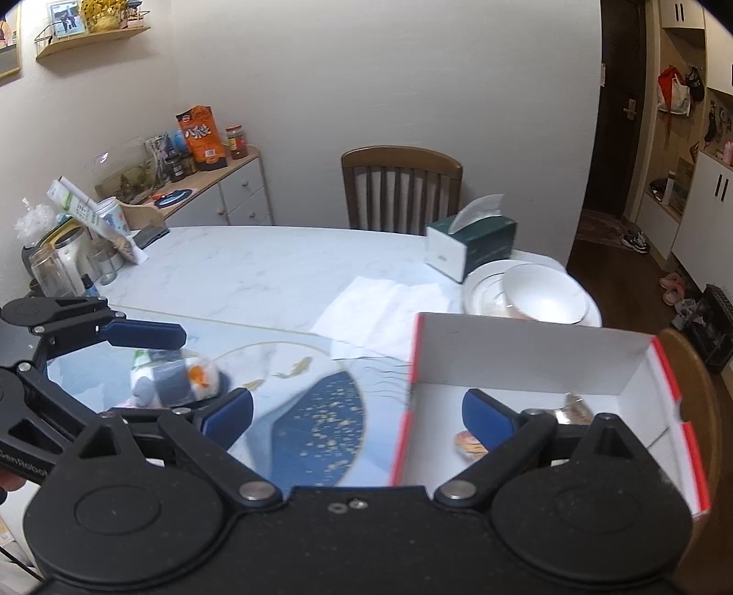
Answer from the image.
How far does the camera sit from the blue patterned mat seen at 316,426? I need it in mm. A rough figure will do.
About 354mm.

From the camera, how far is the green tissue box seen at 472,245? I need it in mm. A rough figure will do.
About 488mm.

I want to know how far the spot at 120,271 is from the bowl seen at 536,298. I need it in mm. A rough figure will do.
About 839mm.

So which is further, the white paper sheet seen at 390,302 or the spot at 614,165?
The spot at 614,165.

